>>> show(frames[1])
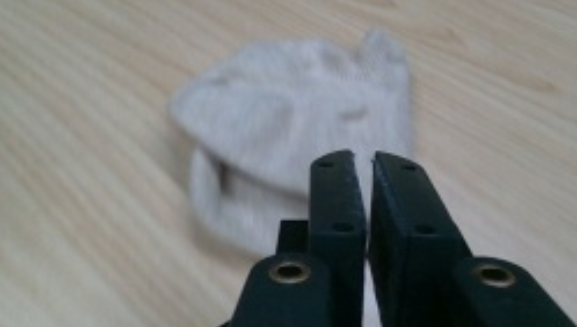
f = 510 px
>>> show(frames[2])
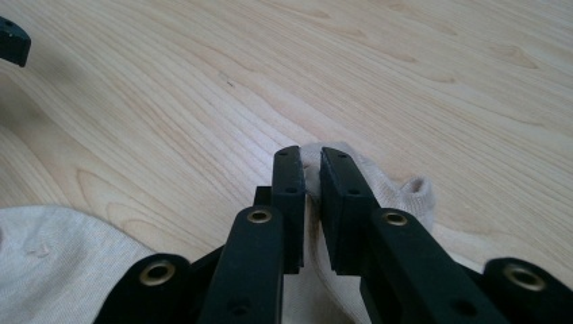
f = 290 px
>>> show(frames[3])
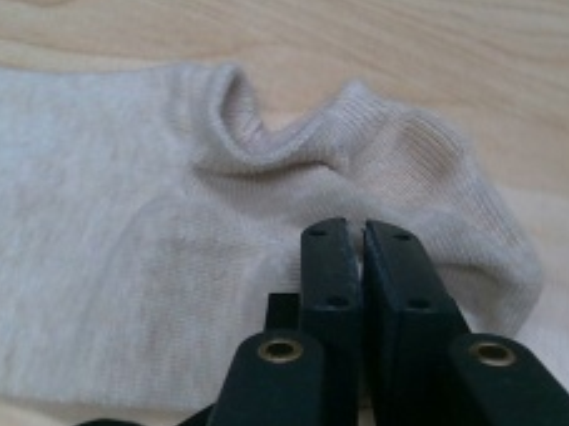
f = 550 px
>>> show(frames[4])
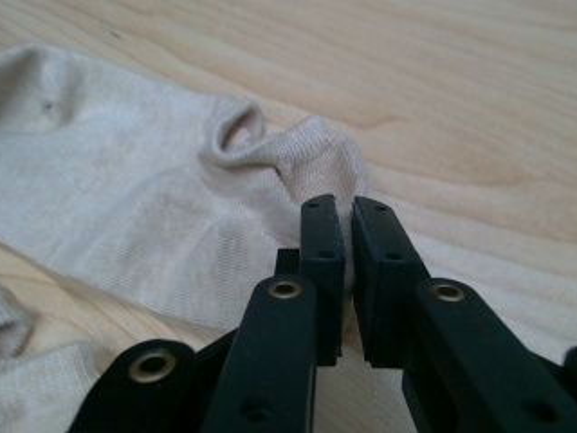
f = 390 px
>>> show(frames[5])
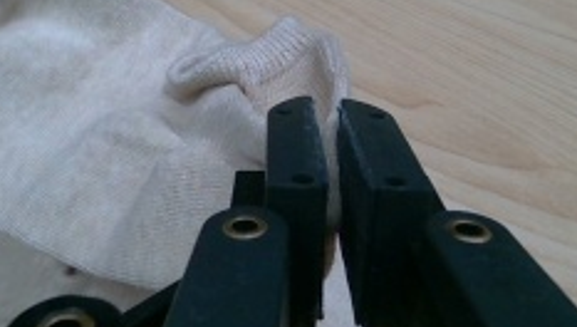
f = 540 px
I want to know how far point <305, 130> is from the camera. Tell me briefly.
About 0.091 m from the camera.
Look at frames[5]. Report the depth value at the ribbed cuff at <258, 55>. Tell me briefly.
It's about 0.114 m away.
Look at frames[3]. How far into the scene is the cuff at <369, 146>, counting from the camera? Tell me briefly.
0.120 m, roughly.
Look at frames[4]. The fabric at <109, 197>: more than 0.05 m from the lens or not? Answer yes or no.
Yes.
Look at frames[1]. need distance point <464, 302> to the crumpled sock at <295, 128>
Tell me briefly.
Roughly 0.117 m.
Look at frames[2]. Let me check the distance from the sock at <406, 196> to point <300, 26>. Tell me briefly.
Around 0.167 m, point to point.
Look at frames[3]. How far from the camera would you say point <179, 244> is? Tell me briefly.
Close to 0.100 m.
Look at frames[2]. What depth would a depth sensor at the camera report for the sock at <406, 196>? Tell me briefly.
About 0.163 m.
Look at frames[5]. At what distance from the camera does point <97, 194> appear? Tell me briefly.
Somewhere near 0.113 m.
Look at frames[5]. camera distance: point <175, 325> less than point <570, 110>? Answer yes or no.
Yes.
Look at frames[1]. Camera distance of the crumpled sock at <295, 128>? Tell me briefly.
Approximately 0.177 m.
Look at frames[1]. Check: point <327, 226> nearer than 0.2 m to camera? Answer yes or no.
Yes.
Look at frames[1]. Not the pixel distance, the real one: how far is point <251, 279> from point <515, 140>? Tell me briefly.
Roughly 0.160 m.
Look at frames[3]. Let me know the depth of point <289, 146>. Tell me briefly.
About 0.114 m from the camera.
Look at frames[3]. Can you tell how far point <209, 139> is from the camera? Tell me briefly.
0.116 m, roughly.
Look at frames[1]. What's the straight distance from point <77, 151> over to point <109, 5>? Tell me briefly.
It comes to 0.087 m.
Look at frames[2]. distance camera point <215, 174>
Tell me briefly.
I'd say 0.170 m.
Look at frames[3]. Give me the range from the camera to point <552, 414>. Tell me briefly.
Roughly 0.057 m from the viewpoint.
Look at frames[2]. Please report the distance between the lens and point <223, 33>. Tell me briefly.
That's 0.237 m.
